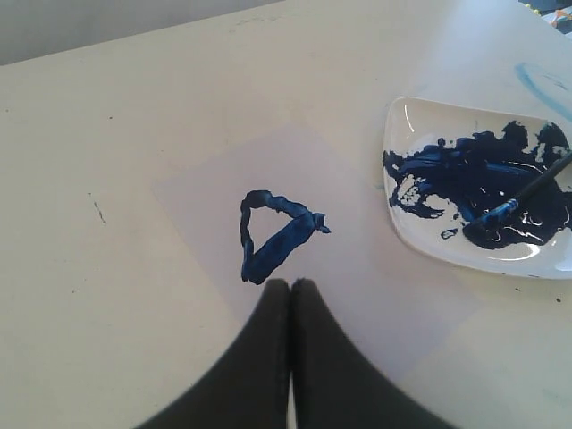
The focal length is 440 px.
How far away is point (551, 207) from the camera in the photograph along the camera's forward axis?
1.672ft

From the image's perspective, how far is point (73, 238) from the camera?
0.43 m

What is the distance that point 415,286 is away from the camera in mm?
437

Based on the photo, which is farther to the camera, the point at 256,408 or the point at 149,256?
the point at 149,256

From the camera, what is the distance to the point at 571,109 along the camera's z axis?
0.63 m

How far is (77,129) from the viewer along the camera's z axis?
508 mm

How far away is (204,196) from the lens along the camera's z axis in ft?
1.55

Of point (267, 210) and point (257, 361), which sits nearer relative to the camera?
point (257, 361)

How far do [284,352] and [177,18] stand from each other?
671 millimetres

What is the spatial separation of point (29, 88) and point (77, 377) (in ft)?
1.17

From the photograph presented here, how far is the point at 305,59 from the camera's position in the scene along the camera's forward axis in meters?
0.63

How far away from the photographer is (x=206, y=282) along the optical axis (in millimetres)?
417

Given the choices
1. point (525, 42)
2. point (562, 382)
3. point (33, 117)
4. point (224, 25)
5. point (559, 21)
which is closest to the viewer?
point (562, 382)

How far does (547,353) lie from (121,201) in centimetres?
43.9

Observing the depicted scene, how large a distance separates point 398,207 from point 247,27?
0.36 meters

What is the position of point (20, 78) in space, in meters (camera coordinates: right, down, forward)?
(-0.324, -0.143, 0.546)

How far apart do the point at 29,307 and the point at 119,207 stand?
0.12m

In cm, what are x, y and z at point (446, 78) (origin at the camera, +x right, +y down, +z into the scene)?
(23.4, -16.8, 63.9)

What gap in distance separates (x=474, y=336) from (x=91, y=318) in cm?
34.6

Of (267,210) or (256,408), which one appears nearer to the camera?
(256,408)

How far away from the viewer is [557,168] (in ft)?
1.75

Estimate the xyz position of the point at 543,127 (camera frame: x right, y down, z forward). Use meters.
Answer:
(0.335, -0.087, 0.574)

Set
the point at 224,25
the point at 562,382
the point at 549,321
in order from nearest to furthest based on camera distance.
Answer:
the point at 562,382 → the point at 549,321 → the point at 224,25
